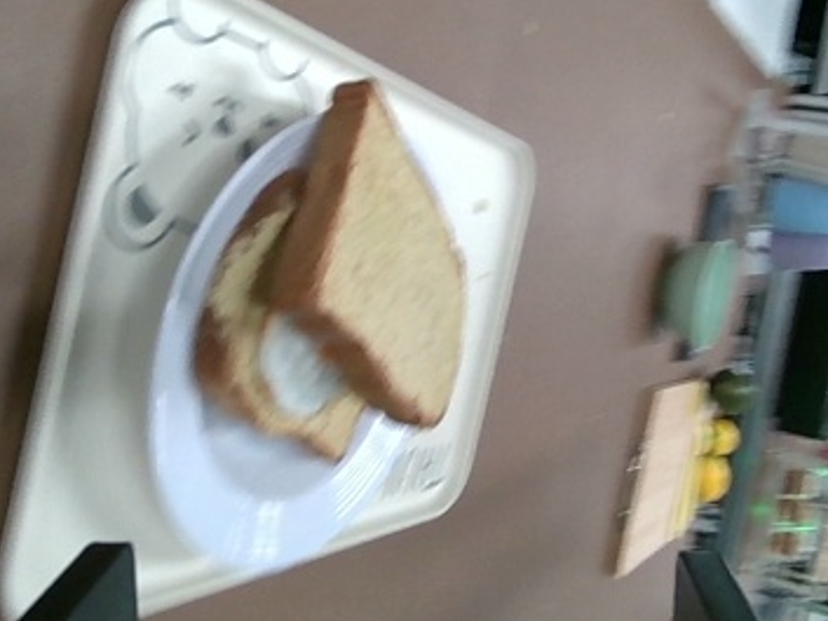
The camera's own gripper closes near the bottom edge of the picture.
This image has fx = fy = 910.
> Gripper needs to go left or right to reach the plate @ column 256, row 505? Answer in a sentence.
To grasp the plate @ column 256, row 505, the jaws have to slide left.
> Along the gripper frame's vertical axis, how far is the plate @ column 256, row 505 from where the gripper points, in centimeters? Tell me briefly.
Move the gripper 8.7 centimeters down.
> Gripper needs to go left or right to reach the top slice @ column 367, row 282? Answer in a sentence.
To grasp the top slice @ column 367, row 282, the jaws have to slide left.
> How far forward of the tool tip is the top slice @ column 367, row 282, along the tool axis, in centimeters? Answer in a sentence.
Along the tool axis, the top slice @ column 367, row 282 sits beyond the tool tip by 22.5 centimeters.
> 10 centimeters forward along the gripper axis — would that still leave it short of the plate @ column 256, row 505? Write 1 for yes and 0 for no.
1
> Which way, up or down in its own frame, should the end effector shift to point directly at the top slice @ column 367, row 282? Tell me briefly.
The gripper should go up.
